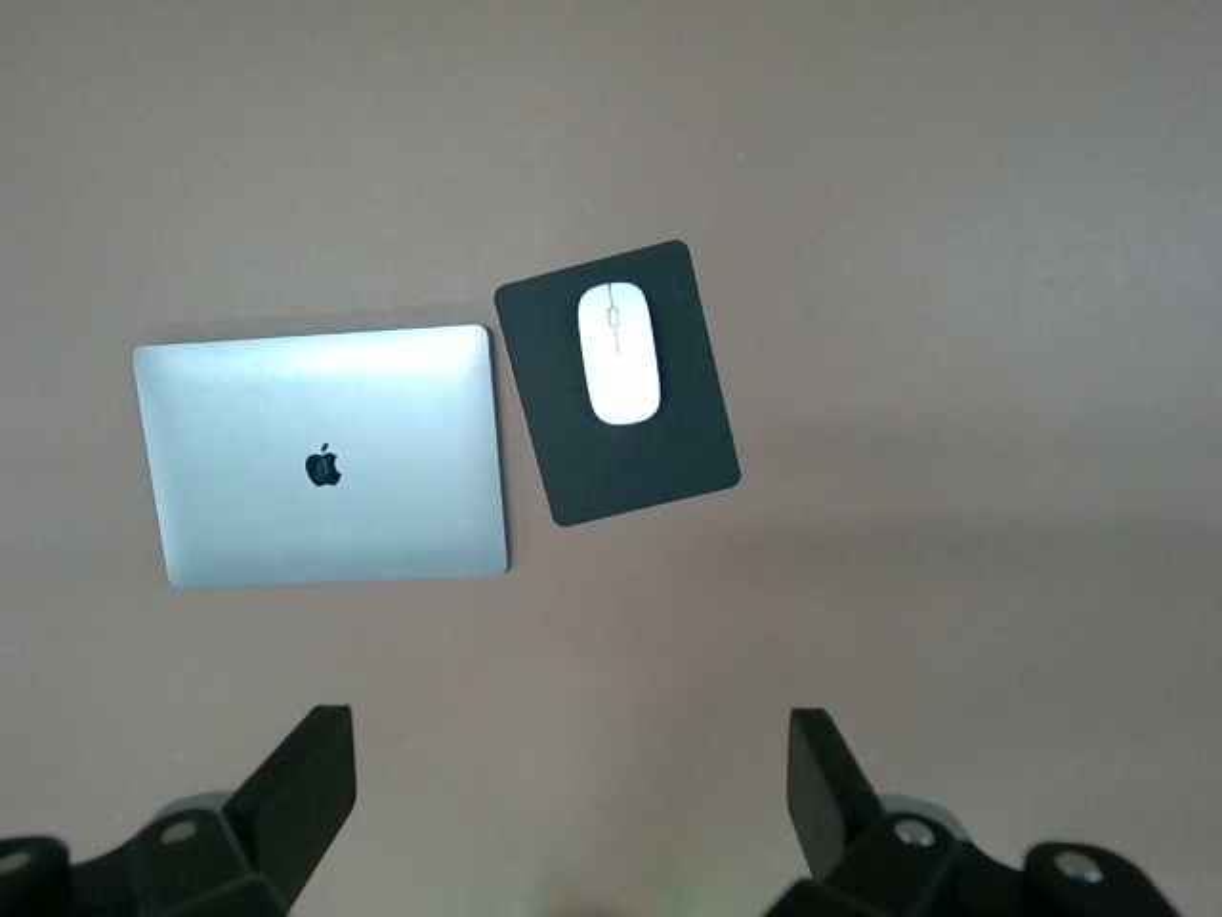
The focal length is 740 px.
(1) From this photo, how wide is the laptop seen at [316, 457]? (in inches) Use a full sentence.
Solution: The estimated width of the laptop seen at [316, 457] is 8.3 inches.
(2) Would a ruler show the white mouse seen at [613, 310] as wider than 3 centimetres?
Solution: Yes.
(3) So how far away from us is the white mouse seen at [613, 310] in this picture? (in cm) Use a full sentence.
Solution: Seen from the camera, the white mouse seen at [613, 310] lies at a depth of 58.7 centimetres.
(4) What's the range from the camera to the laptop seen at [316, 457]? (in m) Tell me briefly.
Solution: The laptop seen at [316, 457] sits 0.626 metres from the camera.
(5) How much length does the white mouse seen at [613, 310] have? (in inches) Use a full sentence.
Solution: The actual length of the white mouse seen at [613, 310] is close to 4.4 inches.
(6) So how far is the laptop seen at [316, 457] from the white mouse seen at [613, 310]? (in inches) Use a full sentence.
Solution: Measured point to point, the laptop seen at [316, 457] and the white mouse seen at [613, 310] are 11.1 inches apart.
